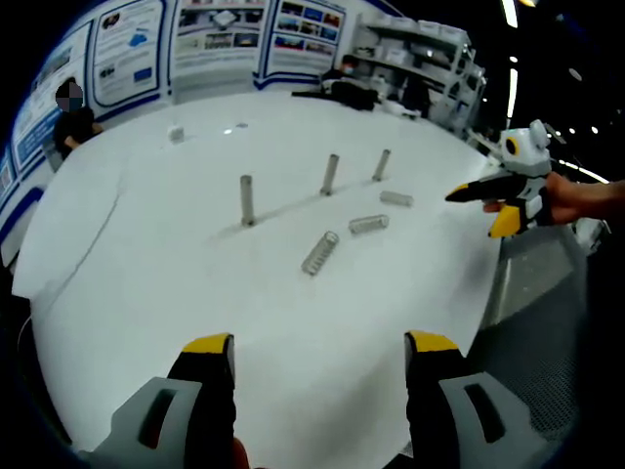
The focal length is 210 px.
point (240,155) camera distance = 0.327 meters
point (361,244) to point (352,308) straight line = 0.080 meters
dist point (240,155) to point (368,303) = 0.311 meters
